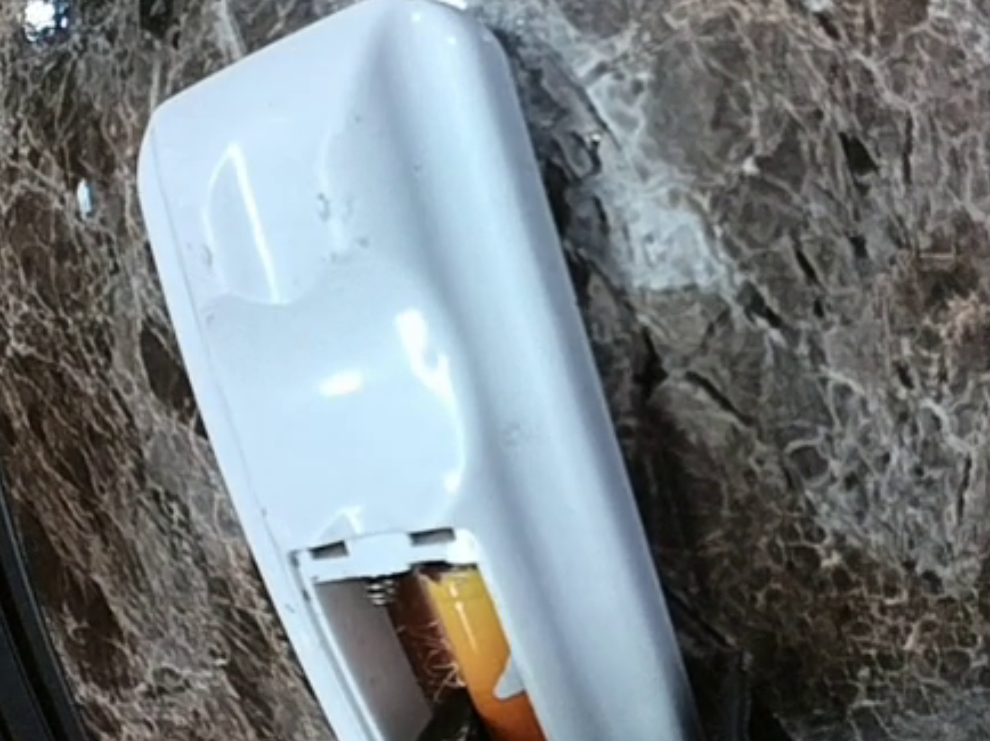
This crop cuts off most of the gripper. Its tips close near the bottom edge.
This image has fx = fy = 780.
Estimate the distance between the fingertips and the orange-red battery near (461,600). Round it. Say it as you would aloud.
Three centimetres.
